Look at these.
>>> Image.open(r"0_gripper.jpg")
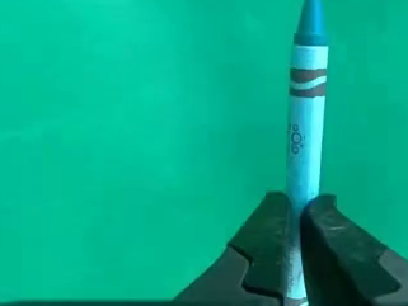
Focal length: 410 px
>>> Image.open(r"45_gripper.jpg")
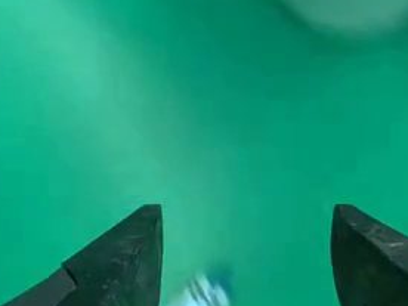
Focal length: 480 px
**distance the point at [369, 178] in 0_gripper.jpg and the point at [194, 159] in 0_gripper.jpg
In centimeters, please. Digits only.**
6.9

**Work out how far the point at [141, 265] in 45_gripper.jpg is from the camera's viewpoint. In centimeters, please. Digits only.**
8.2

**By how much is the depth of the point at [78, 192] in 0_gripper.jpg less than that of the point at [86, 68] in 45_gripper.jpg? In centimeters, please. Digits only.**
15.1

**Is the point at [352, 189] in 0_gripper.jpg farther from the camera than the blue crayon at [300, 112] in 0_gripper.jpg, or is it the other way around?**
point at [352, 189] in 0_gripper.jpg

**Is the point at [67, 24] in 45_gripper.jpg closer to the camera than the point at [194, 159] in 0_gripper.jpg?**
no

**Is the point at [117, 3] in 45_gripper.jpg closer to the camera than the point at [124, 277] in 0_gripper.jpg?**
no

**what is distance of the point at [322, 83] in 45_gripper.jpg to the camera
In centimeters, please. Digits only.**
29.0

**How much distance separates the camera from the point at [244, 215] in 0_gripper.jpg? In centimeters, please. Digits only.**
16.3

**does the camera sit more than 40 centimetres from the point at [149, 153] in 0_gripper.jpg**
no

